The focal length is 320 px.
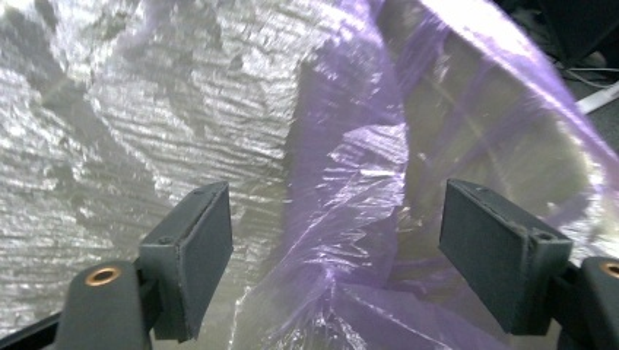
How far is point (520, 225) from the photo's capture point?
67 mm

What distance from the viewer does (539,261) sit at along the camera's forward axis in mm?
61

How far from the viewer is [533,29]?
63.87 inches

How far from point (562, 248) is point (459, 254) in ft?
0.095

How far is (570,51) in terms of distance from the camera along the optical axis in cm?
135.6

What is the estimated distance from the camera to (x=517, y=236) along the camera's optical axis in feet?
0.213

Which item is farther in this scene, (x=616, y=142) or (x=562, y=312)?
(x=616, y=142)

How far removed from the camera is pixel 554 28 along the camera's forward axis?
56.85 inches

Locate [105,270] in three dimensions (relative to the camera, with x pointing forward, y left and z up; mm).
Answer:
(66, 42, -20)

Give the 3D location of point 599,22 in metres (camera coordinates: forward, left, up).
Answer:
(1.230, -1.128, 0.593)

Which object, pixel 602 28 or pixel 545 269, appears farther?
pixel 602 28

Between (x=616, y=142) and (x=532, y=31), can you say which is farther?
(x=532, y=31)

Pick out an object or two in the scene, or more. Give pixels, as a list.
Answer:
- purple plastic bag [351, 219]

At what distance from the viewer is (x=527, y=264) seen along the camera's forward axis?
0.206 feet

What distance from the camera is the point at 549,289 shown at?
2.43 inches

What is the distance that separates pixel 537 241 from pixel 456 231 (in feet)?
0.093
